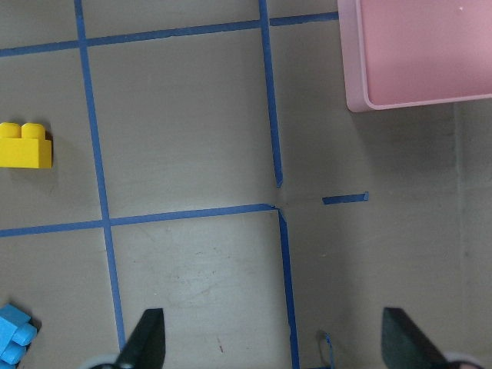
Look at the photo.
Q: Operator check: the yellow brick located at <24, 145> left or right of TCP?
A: left
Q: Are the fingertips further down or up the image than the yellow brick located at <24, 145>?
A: down
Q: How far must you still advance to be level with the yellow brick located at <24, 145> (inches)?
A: 12
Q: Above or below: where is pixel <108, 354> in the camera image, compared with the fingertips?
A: below
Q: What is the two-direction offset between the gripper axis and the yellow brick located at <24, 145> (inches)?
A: left: 12; up: 3
